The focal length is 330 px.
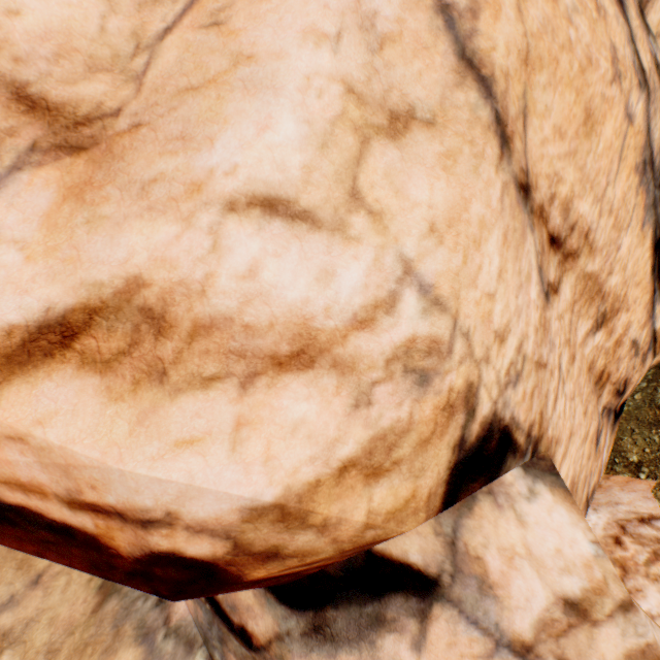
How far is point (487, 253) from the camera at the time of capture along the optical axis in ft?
8.91

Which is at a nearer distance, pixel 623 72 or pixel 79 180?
pixel 79 180

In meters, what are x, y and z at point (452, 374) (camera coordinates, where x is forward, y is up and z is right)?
(2.43, -0.33, 0.90)

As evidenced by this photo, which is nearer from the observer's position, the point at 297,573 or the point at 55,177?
the point at 55,177

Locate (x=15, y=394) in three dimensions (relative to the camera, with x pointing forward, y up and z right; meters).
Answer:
(1.60, -0.31, -1.52)

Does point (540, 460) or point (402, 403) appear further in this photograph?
point (540, 460)

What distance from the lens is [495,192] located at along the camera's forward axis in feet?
9.09

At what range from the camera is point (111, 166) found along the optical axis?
2066 mm

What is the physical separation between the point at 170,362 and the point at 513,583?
3.88 meters

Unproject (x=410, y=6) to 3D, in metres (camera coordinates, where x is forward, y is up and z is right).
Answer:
(2.38, 2.33, 0.58)

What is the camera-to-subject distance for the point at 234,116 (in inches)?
78.8

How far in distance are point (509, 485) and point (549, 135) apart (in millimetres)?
3778

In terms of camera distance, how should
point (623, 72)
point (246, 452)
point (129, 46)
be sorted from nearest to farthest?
point (246, 452) < point (129, 46) < point (623, 72)

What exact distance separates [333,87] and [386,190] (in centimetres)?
71

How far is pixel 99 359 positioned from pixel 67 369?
5.8 inches

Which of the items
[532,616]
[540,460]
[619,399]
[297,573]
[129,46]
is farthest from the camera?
[619,399]

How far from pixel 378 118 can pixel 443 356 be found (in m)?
1.69

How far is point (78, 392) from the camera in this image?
165cm

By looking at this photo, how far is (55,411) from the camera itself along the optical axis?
160cm

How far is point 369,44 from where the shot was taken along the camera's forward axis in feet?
7.29

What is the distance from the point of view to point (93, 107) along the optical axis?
2.18 metres

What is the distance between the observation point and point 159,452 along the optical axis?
64.5 inches

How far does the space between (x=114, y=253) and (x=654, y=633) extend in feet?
18.5
